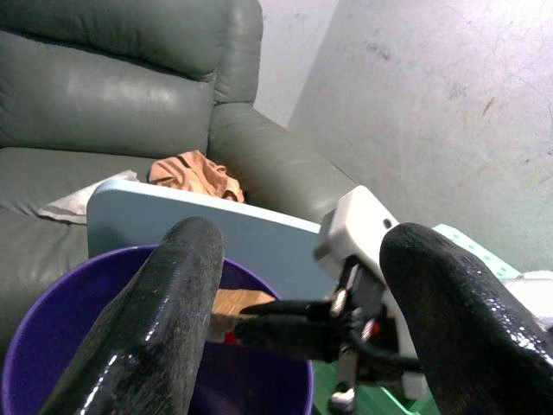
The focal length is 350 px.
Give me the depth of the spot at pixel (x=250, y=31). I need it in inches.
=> Approximately 42.8 in
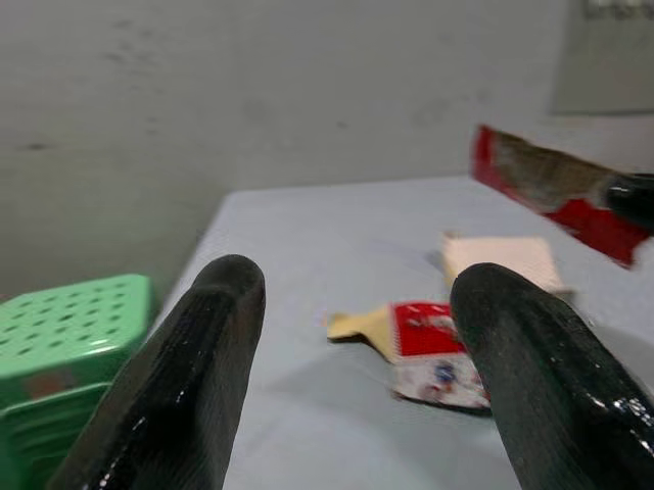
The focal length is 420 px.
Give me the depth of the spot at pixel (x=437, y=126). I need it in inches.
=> Approximately 35.2 in
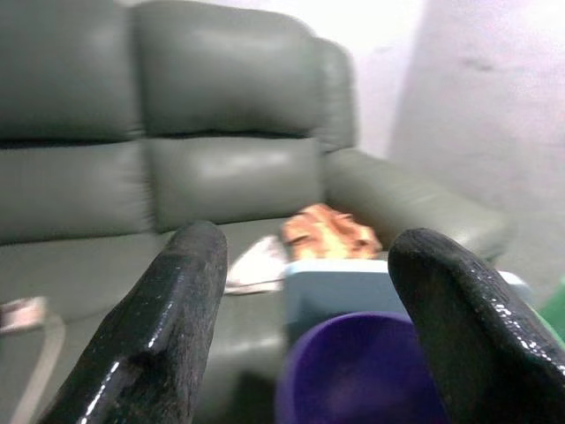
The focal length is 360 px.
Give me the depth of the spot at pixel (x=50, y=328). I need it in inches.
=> Approximately 24.4 in
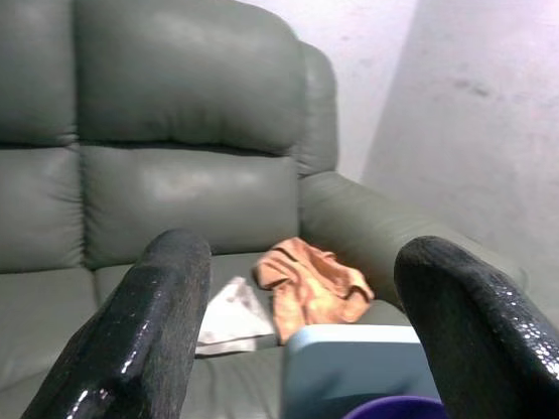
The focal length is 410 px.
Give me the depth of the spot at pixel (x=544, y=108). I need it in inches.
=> Approximately 42.5 in
